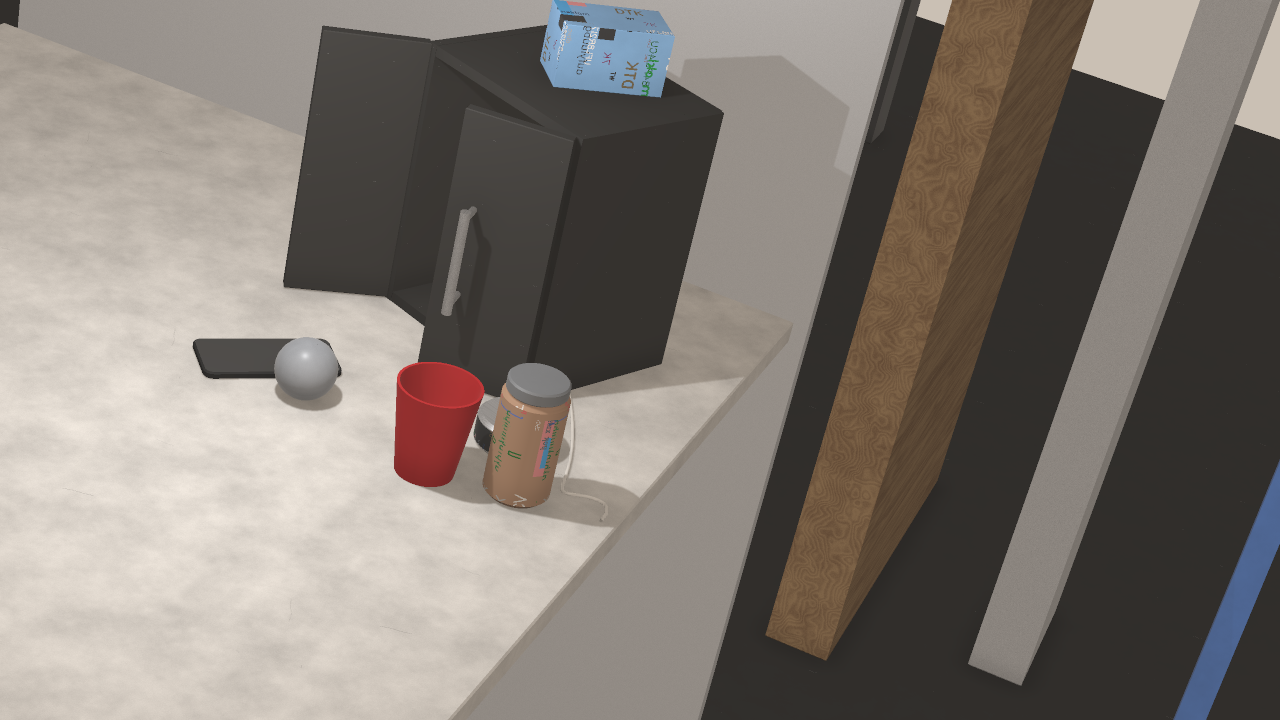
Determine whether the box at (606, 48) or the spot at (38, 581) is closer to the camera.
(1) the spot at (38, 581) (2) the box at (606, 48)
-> 1
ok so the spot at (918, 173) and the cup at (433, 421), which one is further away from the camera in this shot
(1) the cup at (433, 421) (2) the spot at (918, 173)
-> 2
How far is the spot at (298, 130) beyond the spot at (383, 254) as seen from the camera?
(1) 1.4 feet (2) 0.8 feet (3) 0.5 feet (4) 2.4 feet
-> 1
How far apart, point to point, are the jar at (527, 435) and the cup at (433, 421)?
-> 0.3 feet.
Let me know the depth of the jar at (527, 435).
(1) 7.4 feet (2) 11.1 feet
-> 1
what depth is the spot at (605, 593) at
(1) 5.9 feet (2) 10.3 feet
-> 2
